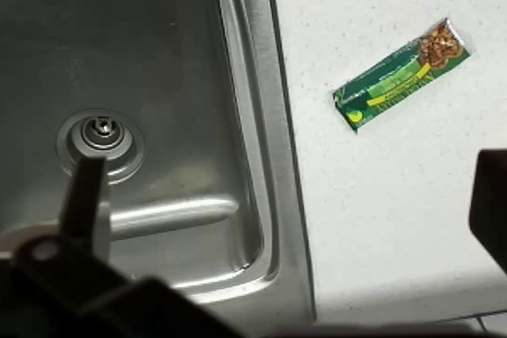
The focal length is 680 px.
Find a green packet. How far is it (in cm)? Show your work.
Location: (435, 53)
Edge pixels: (341, 113), (458, 37)
Size in pixels = sqrt((458 - 341)^2 + (113 - 37)^2) = 140 px
Physical size: about 13.0 cm
Distance from the camera = focal length * physical size / size in pixels = 680 * 13.0 / 140 = 63.1 cm
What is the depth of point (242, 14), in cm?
62.1
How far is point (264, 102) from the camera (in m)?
0.67
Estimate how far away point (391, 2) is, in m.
0.62
